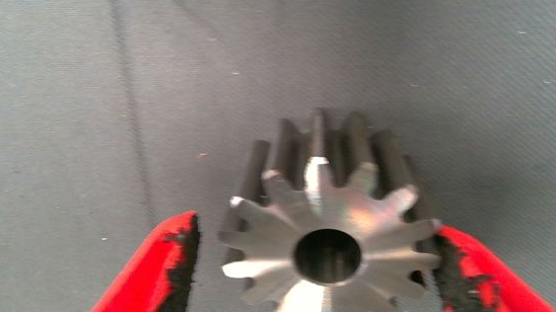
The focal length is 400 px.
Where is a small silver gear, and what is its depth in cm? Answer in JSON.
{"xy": [330, 254], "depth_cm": 9.1}
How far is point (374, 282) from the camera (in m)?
0.086
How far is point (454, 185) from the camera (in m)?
0.111
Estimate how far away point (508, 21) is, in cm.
9.2
